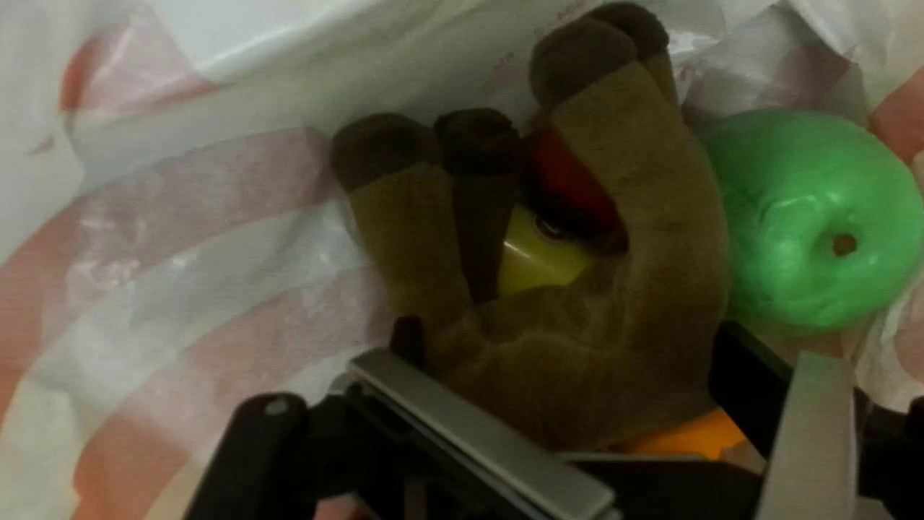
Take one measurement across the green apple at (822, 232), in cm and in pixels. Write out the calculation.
Actual span ~ 6.8 cm
Endpoints: (802, 110), (838, 330)
Apparent span = sqrt((838 - 802)**2 + (330 - 110)**2) = 223 px
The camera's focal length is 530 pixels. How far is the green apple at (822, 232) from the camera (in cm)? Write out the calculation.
Depth = focal length * actual span / apparent span = 530 * 6.8 / 223 = 16.2 cm
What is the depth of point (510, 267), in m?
0.172
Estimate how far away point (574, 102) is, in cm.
13.8
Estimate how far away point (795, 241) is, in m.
0.150
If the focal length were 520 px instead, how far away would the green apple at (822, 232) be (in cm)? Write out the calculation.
Depth = focal length * actual span / apparent span = 520 * 6.8 / 223 = 15.9 cm
